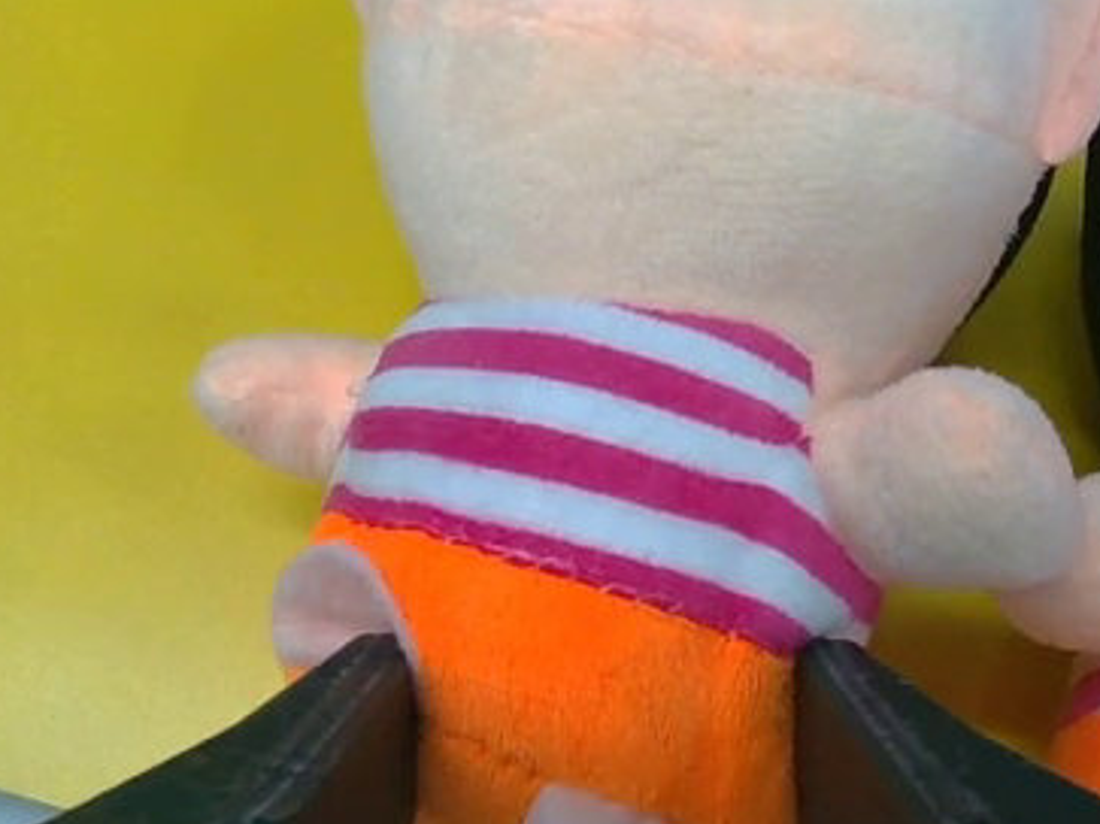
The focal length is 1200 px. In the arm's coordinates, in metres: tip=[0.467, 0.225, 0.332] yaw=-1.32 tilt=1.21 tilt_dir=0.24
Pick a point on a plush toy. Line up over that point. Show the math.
Plush toy: at (737, 49)
Going straight down, the gripper lands at: (582, 642)
Offset right in the image: about 0.016 m
Offset up in the image: about 0.059 m
Image right, in the arm's axes = (cos(yaw), sin(yaw)) = (cos(-1.32), sin(-1.32)) = (0.248, -0.969)
Image up, in the arm's axes = (-sin(yaw), cos(yaw)) = (0.969, 0.248)
Move = offset right * image right + offset up * image up = 0.016 * (0.248, -0.969) + 0.059 * (0.969, 0.248) = (0.061, -0.001) m
Target = tip + move = (0.467, 0.225) + (0.061, -0.001) = (0.528, 0.224) m
Distance to move = sqrt(0.061^2 + (-0.001)^2) = 0.061 m
Lined up before the move (within 0.02 m)? 0.061 >= 0.02, so no
